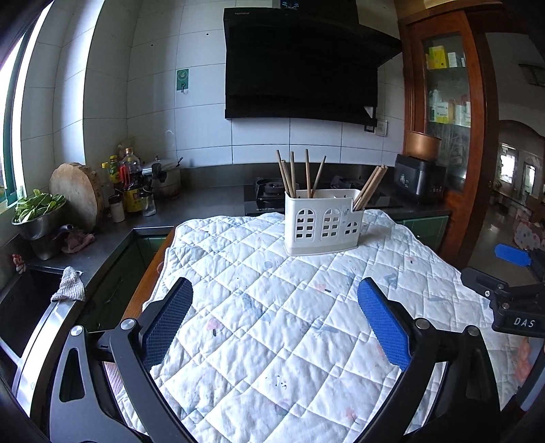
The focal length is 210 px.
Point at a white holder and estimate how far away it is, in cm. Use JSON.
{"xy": [322, 223], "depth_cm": 46.7}
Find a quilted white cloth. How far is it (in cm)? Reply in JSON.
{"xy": [275, 354], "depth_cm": 25.7}
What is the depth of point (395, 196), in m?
1.021
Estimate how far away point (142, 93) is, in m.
0.881
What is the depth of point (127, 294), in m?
0.565
